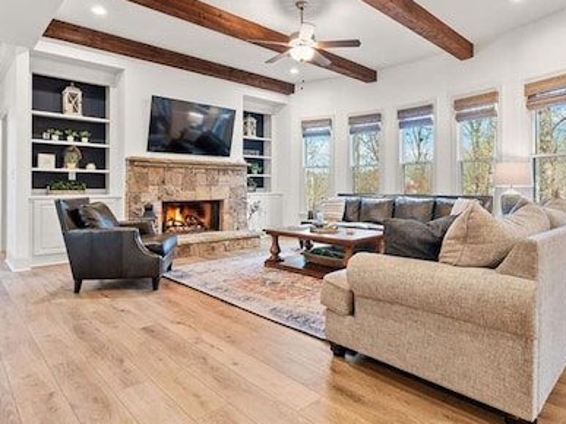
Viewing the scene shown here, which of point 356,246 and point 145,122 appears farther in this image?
point 145,122

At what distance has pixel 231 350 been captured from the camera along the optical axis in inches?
96.5

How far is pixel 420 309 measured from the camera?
6.03 feet

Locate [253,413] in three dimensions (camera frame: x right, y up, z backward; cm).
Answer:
(-12, -89, -180)

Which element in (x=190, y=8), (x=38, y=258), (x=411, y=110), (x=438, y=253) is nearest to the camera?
(x=438, y=253)

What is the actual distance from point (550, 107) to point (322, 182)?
3.91 metres

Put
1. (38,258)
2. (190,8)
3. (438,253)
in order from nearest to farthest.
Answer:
1. (438,253)
2. (190,8)
3. (38,258)

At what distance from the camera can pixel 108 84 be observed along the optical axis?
5.65 m

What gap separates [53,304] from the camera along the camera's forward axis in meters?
3.40

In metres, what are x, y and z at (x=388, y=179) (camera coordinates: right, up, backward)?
(1.75, 0.56, -6.23)

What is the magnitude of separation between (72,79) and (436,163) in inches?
209

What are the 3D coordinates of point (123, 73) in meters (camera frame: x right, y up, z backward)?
(-2.22, 1.96, -5.41)

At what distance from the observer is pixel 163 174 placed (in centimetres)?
584

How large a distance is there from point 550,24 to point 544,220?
3.44m

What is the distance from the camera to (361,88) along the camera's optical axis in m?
6.54

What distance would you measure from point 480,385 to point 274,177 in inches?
253

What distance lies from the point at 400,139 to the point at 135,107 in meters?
4.05

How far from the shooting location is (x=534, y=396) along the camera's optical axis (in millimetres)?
1532

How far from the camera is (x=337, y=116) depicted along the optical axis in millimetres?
6886

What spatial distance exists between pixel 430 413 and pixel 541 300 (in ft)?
2.28

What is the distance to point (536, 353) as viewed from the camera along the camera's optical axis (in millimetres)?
1523

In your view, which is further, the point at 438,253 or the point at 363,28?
the point at 363,28

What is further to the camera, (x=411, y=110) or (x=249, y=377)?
(x=411, y=110)
